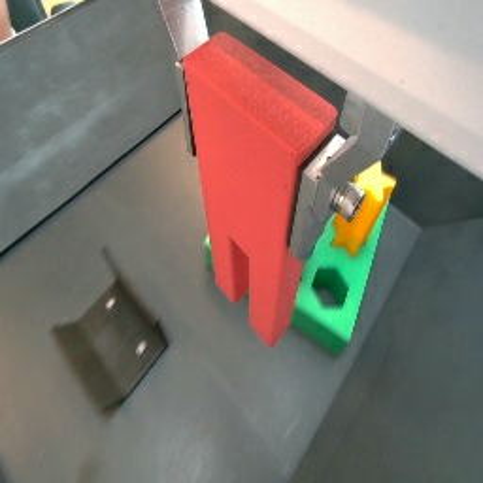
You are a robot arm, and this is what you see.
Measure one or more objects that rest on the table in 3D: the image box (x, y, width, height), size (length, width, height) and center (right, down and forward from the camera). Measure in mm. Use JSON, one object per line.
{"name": "black metal bracket", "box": [53, 249, 115, 160], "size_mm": [122, 105, 43], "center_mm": [-184, 100, 409]}

